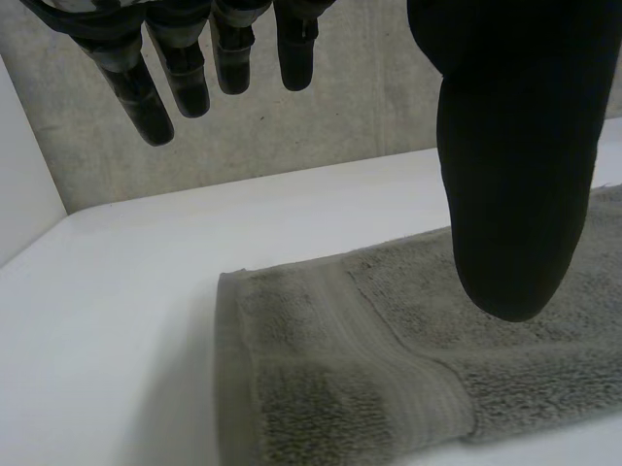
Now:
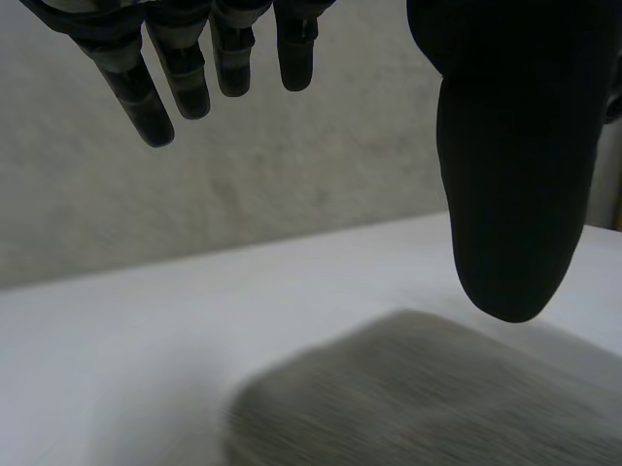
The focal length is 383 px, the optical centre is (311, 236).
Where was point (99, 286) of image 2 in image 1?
[295, 179]
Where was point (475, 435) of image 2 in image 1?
out of view
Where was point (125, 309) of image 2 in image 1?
[328, 192]
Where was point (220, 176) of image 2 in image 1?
[393, 80]
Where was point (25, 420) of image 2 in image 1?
[296, 248]
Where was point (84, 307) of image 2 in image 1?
[291, 191]
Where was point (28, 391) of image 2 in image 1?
[285, 235]
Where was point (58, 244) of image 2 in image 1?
[259, 145]
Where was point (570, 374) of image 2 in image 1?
out of view
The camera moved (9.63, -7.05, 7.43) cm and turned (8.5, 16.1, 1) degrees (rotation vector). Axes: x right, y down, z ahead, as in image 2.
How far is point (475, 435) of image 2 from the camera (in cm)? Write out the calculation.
Same point in image 1: out of view, so can't triangulate
Depth by eye ≈ 24.7 cm
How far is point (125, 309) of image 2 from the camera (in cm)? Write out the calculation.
Same point in image 1: (328, 192)
Lens distortion: small
With the camera's turn undone = (328, 192) rotated by (-8.5, -16.1, -1) degrees = (218, 250)
Disparity in x = 218 − 125 = 93 px
Pixels from centre = 218 − 311 = -93 px
Depth = (focal length × move right − pixels from centre × move ahead) ÷ disparity = (383 × 9.63 − (-93) × 7.43) ÷ 93 = (3688.29 − (-690.99)) ÷ 93 = 4379.28 ÷ 93 = 47.1 cm
